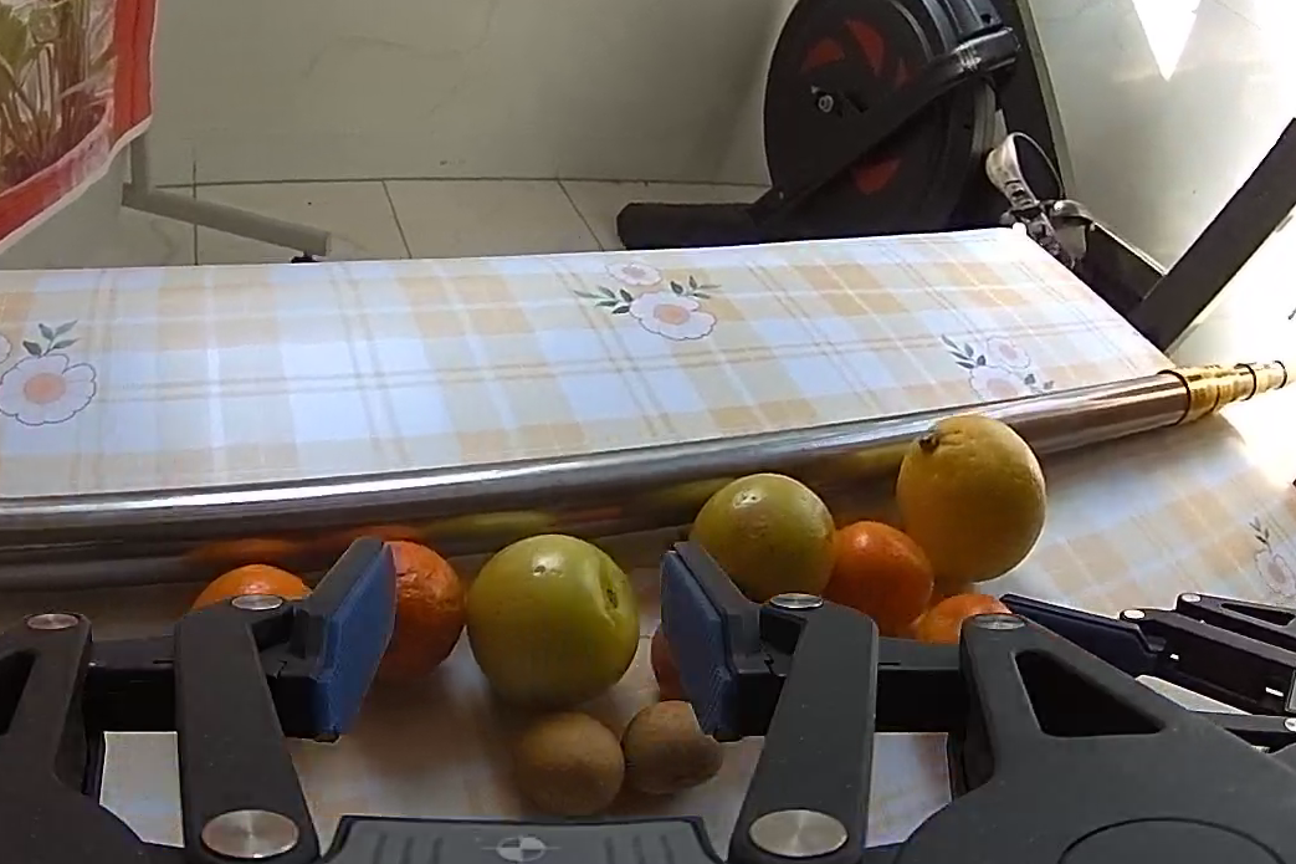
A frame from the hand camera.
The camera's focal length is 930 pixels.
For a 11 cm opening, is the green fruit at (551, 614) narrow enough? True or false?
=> True.
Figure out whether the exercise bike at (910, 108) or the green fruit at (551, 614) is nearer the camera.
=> The green fruit.
